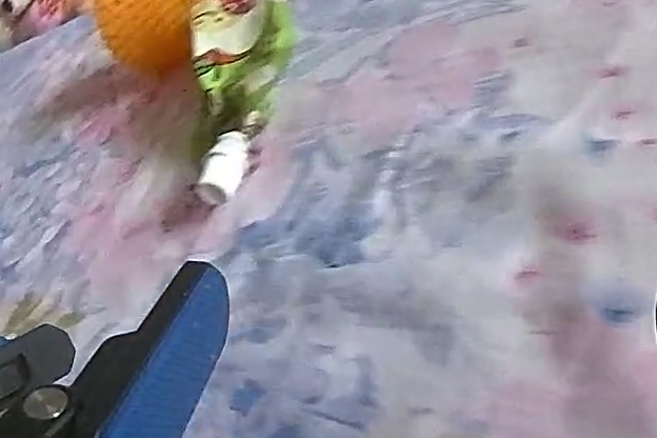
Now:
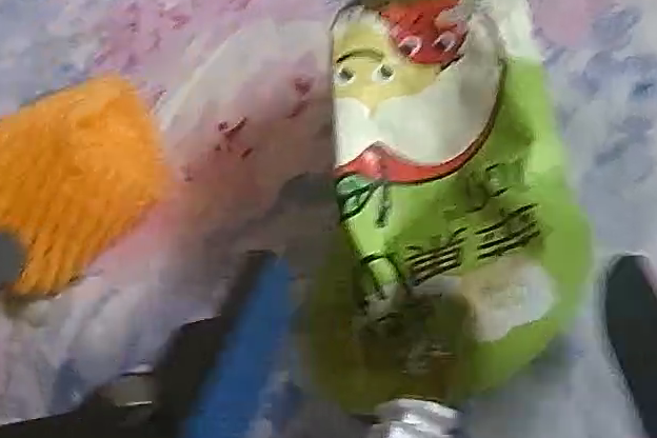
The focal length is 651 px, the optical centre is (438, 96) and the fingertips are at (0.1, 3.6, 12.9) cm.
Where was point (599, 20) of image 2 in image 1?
[481, 85]
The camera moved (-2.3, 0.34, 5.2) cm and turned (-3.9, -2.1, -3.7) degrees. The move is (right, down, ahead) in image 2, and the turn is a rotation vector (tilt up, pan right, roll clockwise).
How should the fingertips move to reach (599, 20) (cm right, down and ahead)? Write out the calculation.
In image 1: (481, 85)
Lens distortion: small
Without the rotation = (481, 85) rotated by (3.9, 2.1, 3.7) degrees = (507, 44)
Disparity in x = 507 - 599 = -92 px
Pixels from centre = 507 - 438 = 69 px
Depth = (focal length × move right - pixels from centre × move ahead) / disparity = (651 × (-2.3) - 69 × 5.2) / (-92) = (-1497.3 - 358.8) / (-92) = -1856.1 / (-92) = 20.2 cm
Right of the camera = (x - centre x) × depth / focal length = (599 - 438) × 20.2 / 651 = 5.0 cm
Down from the camera = (y - centre y) × depth / focal length = (20 - 96) × 20.2 / 651 = -2.4 cm
From the fingertips = (right, down, depth) - fingertips = (5.0, -2.4, 20.2) - (0.1, 3.6, 12.9) = (4.9, -6.0, 7.3) cm
If I closed now, would that point be between the fingertips? no
